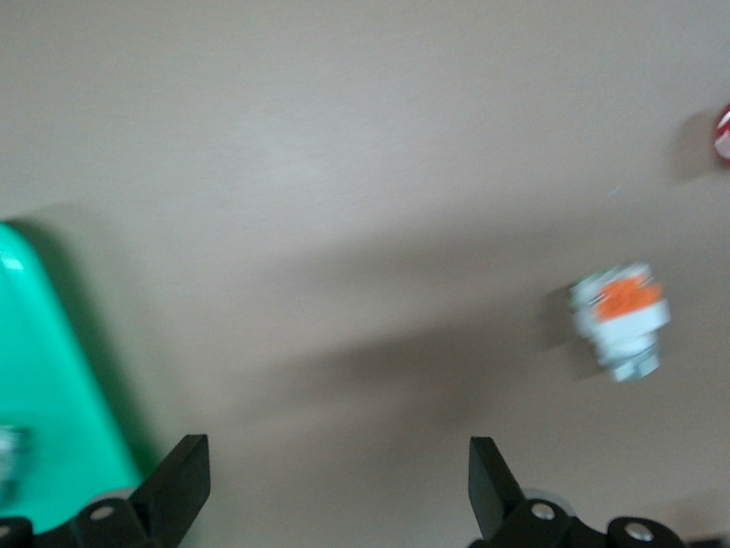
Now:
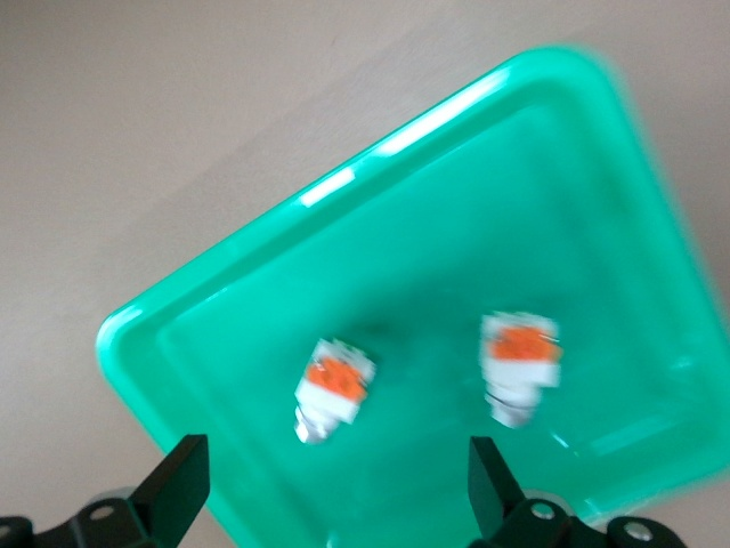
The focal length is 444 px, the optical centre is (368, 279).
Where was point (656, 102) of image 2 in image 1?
[123, 277]
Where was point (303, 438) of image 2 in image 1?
out of view
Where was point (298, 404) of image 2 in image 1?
out of view
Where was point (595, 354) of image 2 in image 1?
[73, 477]
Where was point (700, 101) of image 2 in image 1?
[157, 284]
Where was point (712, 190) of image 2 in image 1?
[169, 357]
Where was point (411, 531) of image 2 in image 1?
out of view
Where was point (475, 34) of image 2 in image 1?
out of view
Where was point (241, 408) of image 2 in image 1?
out of view
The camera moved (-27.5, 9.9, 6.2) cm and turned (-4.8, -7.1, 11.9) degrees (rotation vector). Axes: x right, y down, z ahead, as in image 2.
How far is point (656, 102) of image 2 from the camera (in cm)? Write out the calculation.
Same point in image 1: (123, 277)
Lens distortion: small
Corrected for the turn = (123, 277) rotated by (4.8, 7.1, -11.9) degrees = (191, 283)
Shift in x = 191 - 656 = -465 px
Pixels from centre = 191 - 368 = -177 px
Depth = (focal length · move right - pixels from centre · move ahead) / shift = (444 · (-27.5) - (-177) · 6.2) / (-465) = (-12210 - (-1097.4)) / (-465) = -11112.6 / (-465) = 23.9 cm
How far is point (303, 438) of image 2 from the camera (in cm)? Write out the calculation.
Same point in image 1: out of view, so can't triangulate
Estimated depth ≈ 27.1 cm
